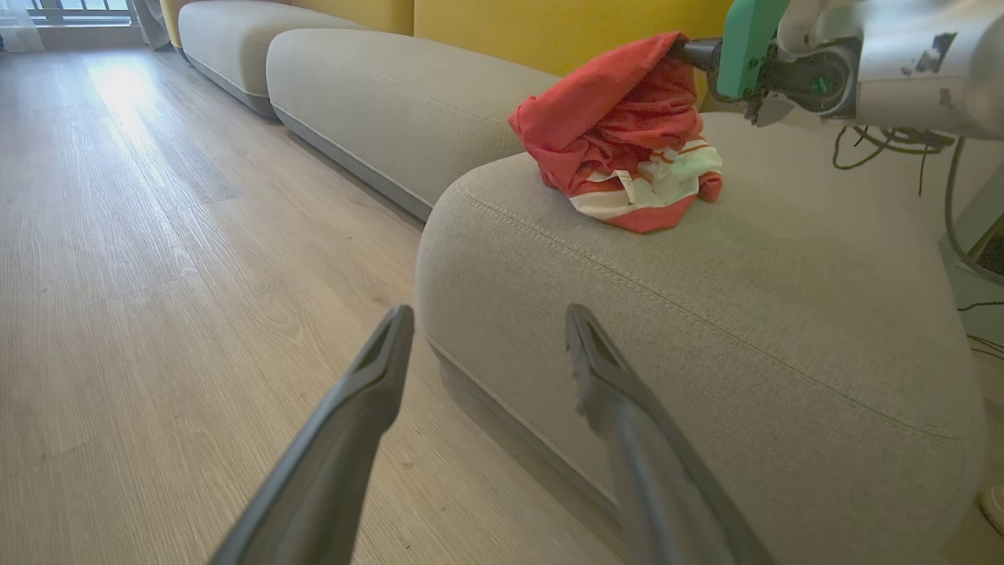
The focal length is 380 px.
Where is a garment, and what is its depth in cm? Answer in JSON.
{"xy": [608, 130], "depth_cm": 34.3}
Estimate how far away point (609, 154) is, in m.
0.353
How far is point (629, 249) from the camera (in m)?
0.350
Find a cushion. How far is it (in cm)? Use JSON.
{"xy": [772, 307], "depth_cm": 30.4}
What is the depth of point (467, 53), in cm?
119.7
